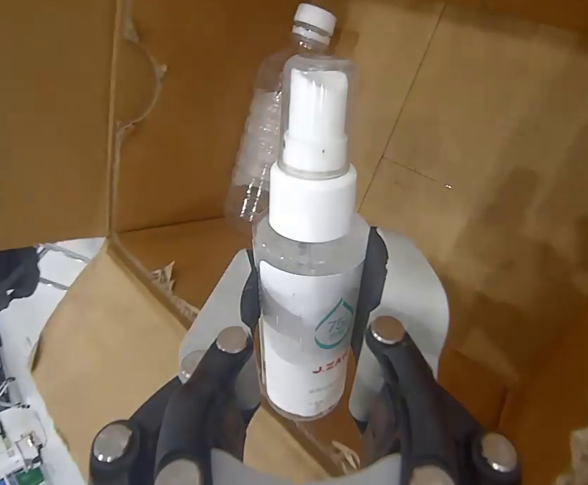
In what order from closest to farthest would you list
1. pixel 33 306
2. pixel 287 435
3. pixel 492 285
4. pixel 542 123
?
1. pixel 287 435
2. pixel 542 123
3. pixel 492 285
4. pixel 33 306

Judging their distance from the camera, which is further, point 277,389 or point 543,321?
point 543,321

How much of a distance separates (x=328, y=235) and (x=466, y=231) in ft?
0.580

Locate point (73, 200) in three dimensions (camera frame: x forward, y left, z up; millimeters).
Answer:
(236, 151, 28)

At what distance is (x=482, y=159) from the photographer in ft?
0.725

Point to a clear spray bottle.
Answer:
(309, 265)

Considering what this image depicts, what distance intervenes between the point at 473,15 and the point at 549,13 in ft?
0.169

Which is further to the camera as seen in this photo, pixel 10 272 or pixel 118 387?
pixel 10 272

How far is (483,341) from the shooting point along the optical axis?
9.40 inches

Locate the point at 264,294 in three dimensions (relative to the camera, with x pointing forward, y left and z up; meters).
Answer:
(0.117, 0.011, -0.018)

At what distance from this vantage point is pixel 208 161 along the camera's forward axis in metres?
0.292

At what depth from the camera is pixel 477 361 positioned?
0.799ft

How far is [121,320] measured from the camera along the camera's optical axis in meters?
0.229

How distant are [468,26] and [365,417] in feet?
0.809

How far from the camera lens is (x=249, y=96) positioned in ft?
0.953

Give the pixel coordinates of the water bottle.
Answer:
(271, 118)

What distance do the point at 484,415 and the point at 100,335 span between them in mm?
263

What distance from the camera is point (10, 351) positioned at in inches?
171.30

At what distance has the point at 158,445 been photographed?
0.064 m
